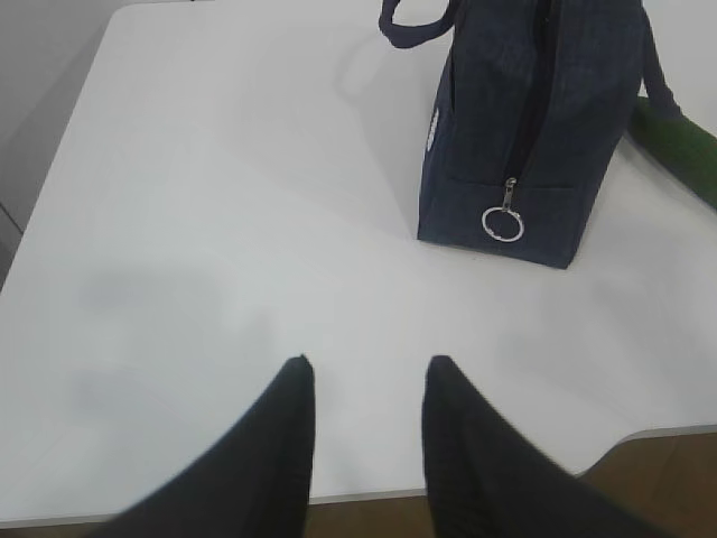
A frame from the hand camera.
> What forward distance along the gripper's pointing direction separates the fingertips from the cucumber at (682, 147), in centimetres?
24.0 cm
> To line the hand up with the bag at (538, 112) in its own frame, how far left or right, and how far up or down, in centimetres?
Right: 7.4 cm, then up: 4.6 cm
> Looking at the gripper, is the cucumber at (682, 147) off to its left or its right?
Right
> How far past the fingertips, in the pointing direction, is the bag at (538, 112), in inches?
5.7 in
